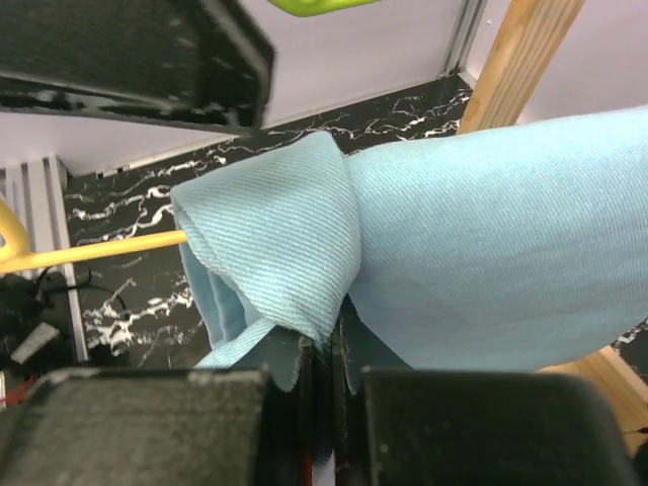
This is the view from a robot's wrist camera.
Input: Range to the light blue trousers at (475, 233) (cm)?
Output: It's 12.7 cm away.
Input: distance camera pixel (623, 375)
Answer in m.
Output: It's about 0.420 m away.
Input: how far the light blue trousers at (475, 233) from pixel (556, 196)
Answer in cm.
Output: roughly 3.0 cm
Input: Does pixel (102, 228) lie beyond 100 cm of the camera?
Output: No
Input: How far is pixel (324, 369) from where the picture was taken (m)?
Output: Somewhere near 0.092 m.
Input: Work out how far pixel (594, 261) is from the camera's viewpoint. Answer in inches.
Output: Approximately 5.5 in.
